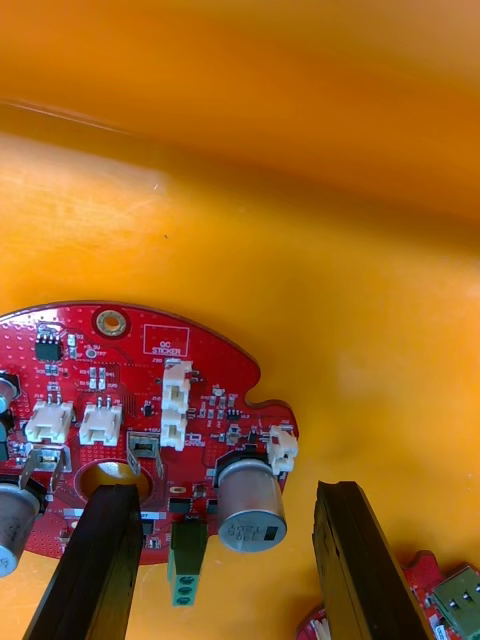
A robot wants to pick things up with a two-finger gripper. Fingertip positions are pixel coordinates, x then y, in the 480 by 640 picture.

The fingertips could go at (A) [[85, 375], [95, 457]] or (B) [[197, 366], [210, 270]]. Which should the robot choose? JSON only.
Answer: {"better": "A", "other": "misses"}

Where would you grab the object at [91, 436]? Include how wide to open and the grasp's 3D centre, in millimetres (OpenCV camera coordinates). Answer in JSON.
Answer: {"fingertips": [[75, 355], [101, 470]], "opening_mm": 34, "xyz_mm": [-33, 25, 92]}

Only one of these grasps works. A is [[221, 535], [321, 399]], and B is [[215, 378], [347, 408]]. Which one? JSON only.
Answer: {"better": "A", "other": "misses"}

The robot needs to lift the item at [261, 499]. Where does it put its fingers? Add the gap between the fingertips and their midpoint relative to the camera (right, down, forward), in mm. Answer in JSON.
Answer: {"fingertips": [[188, 479], [320, 471]], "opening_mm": 34, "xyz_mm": [6, 42, 100]}

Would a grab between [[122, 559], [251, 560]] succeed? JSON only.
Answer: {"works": true}

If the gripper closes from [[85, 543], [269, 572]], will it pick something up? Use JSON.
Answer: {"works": true}

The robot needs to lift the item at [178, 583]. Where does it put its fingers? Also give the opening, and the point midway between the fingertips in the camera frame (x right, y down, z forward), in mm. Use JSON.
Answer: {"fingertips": [[126, 541], [234, 564]], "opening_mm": 33, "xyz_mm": [-14, 70, 112]}

